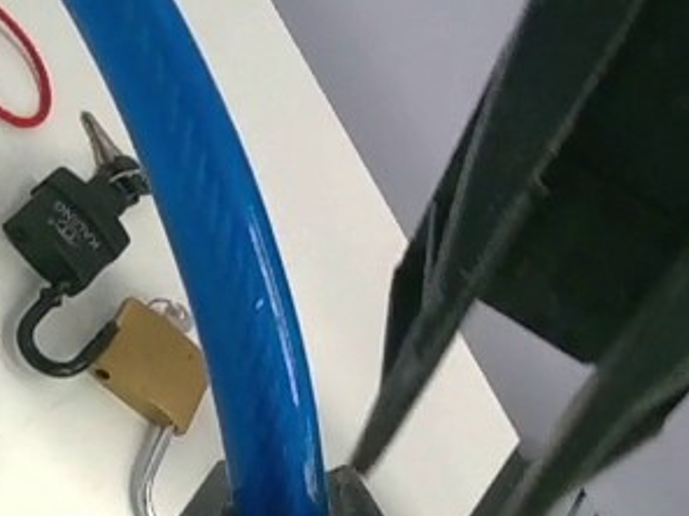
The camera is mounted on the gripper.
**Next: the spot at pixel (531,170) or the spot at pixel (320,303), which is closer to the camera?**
The spot at pixel (531,170)

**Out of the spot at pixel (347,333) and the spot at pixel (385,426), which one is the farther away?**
The spot at pixel (347,333)

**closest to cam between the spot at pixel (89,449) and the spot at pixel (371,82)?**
The spot at pixel (89,449)

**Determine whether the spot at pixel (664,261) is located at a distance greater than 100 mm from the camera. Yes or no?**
Yes

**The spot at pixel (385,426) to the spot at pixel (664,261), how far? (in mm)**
82 mm

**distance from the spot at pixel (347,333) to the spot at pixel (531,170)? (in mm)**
486 mm

